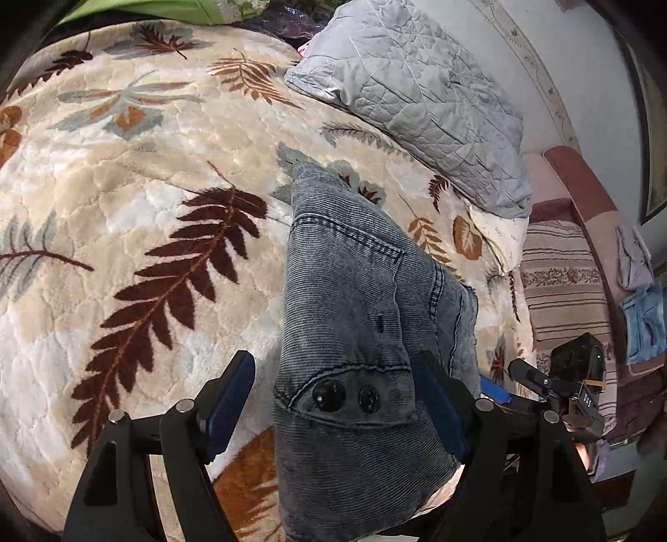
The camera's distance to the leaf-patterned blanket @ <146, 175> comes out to 12.6 cm.
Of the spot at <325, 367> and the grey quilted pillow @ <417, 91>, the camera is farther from the grey quilted pillow @ <417, 91>.
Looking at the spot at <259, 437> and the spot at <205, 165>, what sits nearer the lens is the spot at <259, 437>.
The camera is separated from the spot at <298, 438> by 9.2 cm.
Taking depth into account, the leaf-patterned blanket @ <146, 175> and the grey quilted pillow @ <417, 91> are 41.4 cm apart.
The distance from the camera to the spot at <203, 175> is 15.6 cm.
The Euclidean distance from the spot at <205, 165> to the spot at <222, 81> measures 16.1 cm.
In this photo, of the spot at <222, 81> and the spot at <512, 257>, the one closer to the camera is the spot at <222, 81>.
